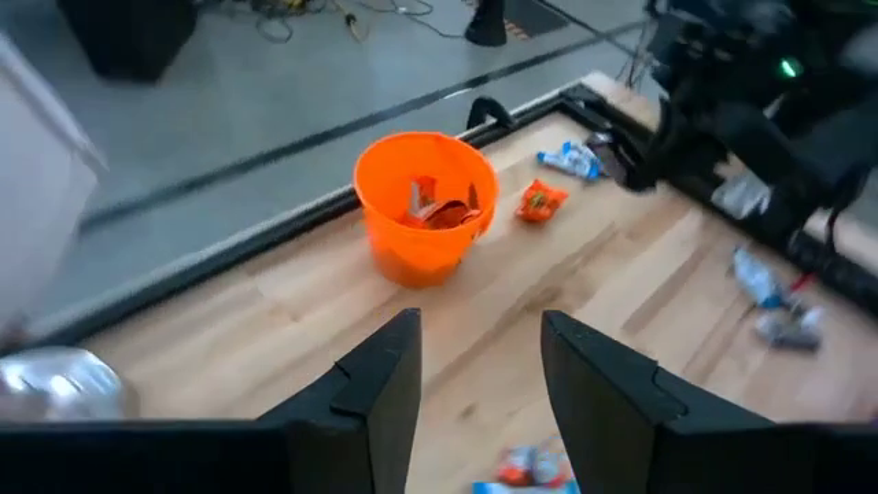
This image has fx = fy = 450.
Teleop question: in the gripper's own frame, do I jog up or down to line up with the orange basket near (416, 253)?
Down.
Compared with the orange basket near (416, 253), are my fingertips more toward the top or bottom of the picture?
Bottom.
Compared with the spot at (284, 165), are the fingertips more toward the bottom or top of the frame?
Bottom.
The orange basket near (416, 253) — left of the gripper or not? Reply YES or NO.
YES.
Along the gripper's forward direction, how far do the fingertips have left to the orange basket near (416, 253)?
31.7cm.
